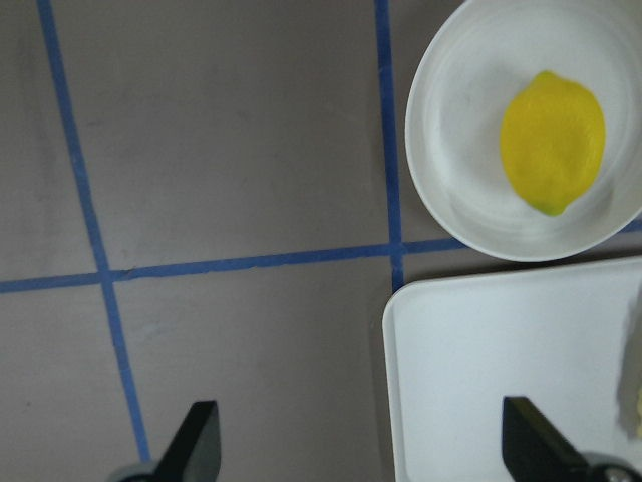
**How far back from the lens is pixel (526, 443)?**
0.128 m

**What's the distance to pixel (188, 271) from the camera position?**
0.379 m

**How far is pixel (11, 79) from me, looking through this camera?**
0.339 m

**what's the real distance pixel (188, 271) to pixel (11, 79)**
0.190 m

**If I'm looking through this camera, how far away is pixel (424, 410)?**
0.412 m

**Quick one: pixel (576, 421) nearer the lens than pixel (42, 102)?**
no

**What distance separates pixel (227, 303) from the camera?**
0.387 m

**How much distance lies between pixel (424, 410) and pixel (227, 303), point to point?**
0.197 m

